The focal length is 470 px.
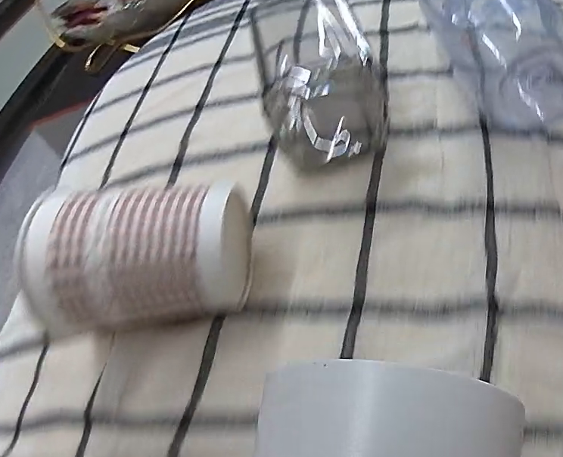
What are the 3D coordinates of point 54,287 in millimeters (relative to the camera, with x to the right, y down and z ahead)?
(-97, 18, 182)

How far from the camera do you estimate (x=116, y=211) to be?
0.186 meters

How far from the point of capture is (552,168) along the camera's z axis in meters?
0.204

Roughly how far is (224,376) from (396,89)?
18.9 cm

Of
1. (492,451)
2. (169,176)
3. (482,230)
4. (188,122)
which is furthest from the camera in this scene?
(188,122)

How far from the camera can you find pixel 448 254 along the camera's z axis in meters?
0.194

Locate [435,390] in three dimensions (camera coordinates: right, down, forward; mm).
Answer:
(30, 31, 83)

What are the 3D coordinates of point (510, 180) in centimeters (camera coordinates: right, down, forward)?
(10.8, -2.8, 20.7)

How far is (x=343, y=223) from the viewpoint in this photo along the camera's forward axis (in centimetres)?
22.1

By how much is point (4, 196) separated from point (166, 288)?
153.9 cm

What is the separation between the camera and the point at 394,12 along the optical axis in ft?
1.056

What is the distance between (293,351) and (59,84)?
2.275ft

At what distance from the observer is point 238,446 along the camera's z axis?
0.174 m

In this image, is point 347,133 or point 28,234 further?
point 347,133

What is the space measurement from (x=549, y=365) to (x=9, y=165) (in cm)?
180.3

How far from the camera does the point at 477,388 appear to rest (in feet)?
0.276

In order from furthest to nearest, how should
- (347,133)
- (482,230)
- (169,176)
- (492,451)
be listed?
(169,176) → (347,133) → (482,230) → (492,451)

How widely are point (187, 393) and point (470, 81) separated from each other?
8.22 inches

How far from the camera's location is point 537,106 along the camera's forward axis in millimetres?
203

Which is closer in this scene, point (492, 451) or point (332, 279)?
point (492, 451)

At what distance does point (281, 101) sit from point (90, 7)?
52.3 centimetres

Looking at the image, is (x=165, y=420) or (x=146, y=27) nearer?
(x=165, y=420)

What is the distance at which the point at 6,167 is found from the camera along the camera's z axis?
1.523 metres
